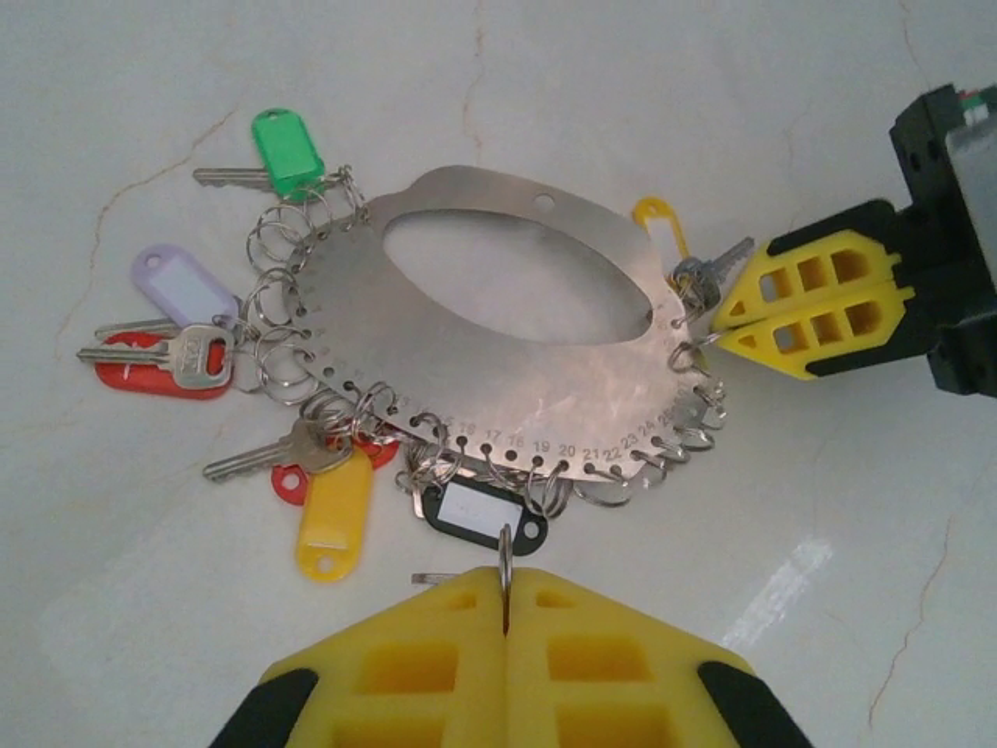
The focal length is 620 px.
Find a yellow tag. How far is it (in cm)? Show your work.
Pixel: (331, 533)
Edges: (323, 580), (342, 463)
Size in pixels = √((342 - 323)² + (580 - 463)²) = 119 px
True size ≈ 4.0 cm
Distance from the camera = focal length · true size / size in pixels = 620 · 4.0 / 119 = 20.8 cm
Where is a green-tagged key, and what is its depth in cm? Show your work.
Pixel: (292, 162)
Edges: (264, 162), (312, 144)
Size in pixels = √((312 - 264)² + (162 - 144)²) = 51 px
True size ≈ 2.1 cm
Distance from the camera = focal length · true size / size in pixels = 620 · 2.1 / 51 = 25.5 cm
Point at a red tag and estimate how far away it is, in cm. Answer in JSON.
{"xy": [133, 377], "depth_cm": 21.6}
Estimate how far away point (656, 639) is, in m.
0.069
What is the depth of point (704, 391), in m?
0.256
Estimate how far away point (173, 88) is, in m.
0.259
